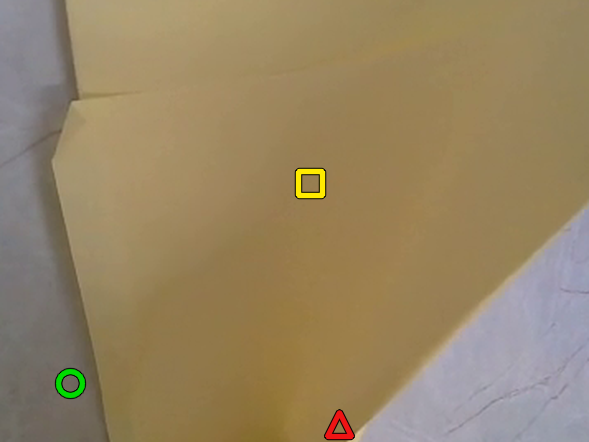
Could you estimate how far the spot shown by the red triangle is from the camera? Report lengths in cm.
10.6
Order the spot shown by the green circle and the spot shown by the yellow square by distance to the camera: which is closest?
spot shown by the green circle
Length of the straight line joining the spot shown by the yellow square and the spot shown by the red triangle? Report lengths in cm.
4.0
